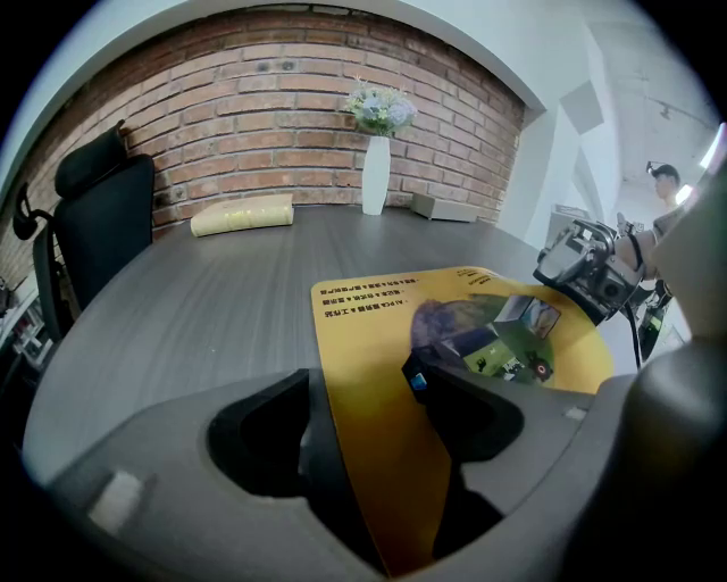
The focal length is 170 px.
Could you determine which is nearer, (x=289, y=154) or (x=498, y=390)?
(x=498, y=390)

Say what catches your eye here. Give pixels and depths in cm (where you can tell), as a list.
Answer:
- grey box (443, 208): 50.1 cm
- flat yellowish pack (242, 213): 29.7 cm
- person (663, 177)
- black office chair (98, 227)

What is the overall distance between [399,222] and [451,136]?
0.477 metres

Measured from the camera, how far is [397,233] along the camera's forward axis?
14.18 inches

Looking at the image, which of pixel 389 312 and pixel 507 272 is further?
pixel 507 272

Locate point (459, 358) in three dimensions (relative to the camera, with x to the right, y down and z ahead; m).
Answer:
(0.076, 0.060, 0.124)

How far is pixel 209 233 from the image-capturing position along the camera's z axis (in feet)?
0.936

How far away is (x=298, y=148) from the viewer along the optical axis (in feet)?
1.342

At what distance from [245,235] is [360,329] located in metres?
0.308

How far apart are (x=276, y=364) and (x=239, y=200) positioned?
46.5 cm

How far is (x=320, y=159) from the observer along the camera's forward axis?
1.476ft

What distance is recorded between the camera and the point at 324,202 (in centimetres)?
53.3

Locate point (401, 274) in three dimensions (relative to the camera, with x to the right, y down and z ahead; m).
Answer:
(0.046, -0.015, 0.220)

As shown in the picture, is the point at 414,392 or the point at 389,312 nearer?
the point at 414,392

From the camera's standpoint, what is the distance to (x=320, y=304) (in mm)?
163

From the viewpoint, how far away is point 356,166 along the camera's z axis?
493 mm

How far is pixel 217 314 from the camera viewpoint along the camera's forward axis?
137 mm

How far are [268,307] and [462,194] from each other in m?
0.859
